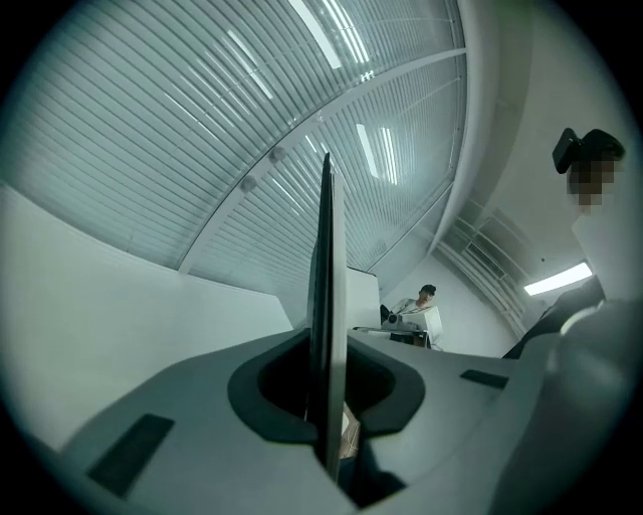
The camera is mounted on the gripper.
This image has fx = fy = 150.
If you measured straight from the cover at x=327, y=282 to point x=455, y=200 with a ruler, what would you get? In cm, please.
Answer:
266.7
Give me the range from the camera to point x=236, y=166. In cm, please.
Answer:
31.3
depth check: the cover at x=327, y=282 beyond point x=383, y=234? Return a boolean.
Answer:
false
